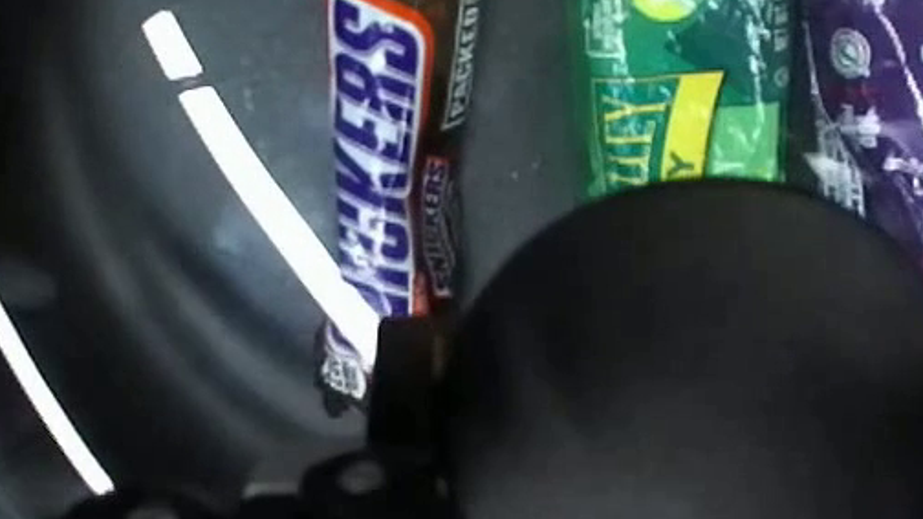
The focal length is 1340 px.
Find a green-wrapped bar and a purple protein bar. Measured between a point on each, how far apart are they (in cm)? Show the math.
Green-wrapped bar: pixel (682, 44), depth ≈ 24.7 cm
Purple protein bar: pixel (903, 118), depth ≈ 24.5 cm
Difference across the image ≈ 4.2 cm
Depth difference = 24.7 - 24.5 = 0.2 cm
Total distance = √(difference across the image² + depth difference²) = √(4.2² + 0.2²) = 4.2 cm
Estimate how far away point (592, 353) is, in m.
0.142
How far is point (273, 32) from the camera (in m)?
0.277
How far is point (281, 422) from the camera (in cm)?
29.7
